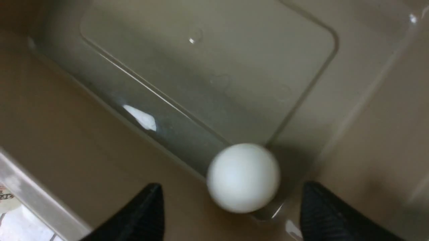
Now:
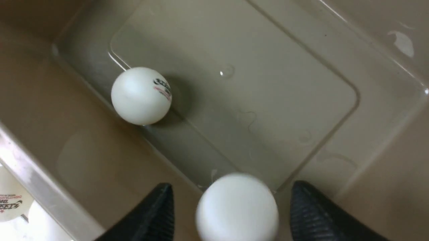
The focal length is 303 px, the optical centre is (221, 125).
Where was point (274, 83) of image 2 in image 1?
[246, 40]
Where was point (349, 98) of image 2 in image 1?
[327, 43]
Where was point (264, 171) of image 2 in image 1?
[245, 135]
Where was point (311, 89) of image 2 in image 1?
[285, 40]
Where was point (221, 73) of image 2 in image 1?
[191, 40]
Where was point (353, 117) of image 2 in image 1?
[334, 63]
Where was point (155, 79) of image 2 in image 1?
moved
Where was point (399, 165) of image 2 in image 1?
[384, 106]
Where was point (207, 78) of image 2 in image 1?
[177, 46]
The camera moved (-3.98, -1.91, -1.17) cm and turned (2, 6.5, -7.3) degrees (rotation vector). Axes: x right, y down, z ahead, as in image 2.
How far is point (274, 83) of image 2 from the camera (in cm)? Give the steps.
Same point in image 1: (246, 40)
Lens distortion: small
Corrected for the turn = (246, 40) rotated by (-2, -6.5, 7.3) degrees = (221, 53)
Parallax in x = 221 - 274 = -53 px
Pixels from centre = 221 - 221 = 0 px
Depth = (focal length * move right - pixels from centre * move ahead) / parallax = (303 * (-3.98) - 0 * (-1.17)) / (-53) = (-1205.94 - 0) / (-53) = -1205.94 / (-53) = 22.8 cm
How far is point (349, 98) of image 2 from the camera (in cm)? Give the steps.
Same point in image 1: (327, 43)
Lens distortion: small
Corrected for the turn = (327, 43) rotated by (-2, -6.5, 7.3) degrees = (298, 68)
Parallax in x = 298 - 349 = -51 px
Pixels from centre = 298 - 221 = 77 px
Depth = (focal length * move right - pixels from centre * move ahead) / parallax = (303 * (-3.98) - 77 * (-1.17)) / (-51) = (-1205.94 - (-90.09)) / (-51) = -1115.85 / (-51) = 21.9 cm
